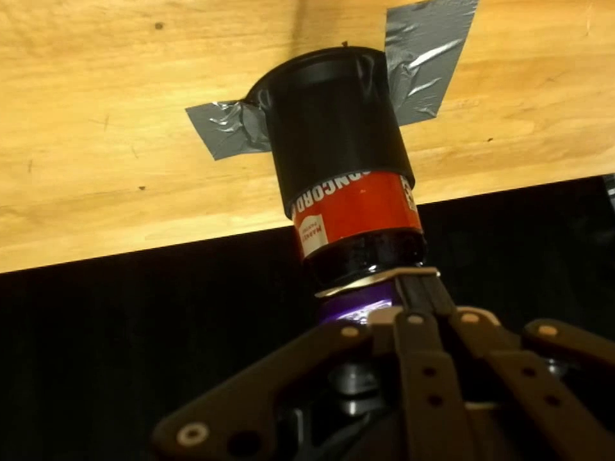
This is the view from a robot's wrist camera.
[request] Distance of the spot at (533, 73) relative to the black holder near (333, 121)? Answer in a sentence.
[reply] The vector from the black holder near (333, 121) to the spot at (533, 73) has a length of 0.161 m.
[request] Please report the distance between the lens and the point near (312, 234). Answer in a sentence.
[reply] By my estimate, the point near (312, 234) is 0.250 m from the camera.
[request] Can you tell how far the spot at (232, 115) is from the camera? Answer in a sentence.
[reply] From the lens, the spot at (232, 115) is about 0.293 m away.
[request] Find the depth of the black holder near (333, 121). Answer in a sentence.
[reply] Measured from the camera, the black holder near (333, 121) is 0.252 m away.
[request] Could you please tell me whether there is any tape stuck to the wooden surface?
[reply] Yes, there is tape stuck to the wooden surface.
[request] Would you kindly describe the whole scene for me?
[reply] A robot gripper reaches in from the bottom of the view toward a dark container with a red label and a purple part near the gripper. The container sits partly inside a black cylindrical holder that is fixed to a light wooden surface with silver-grey tape. The area below the wood is very dark.
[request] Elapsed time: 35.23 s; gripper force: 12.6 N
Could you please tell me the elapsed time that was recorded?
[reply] 35.23 s
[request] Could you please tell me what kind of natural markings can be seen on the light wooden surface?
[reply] Wood grain with small dark specks
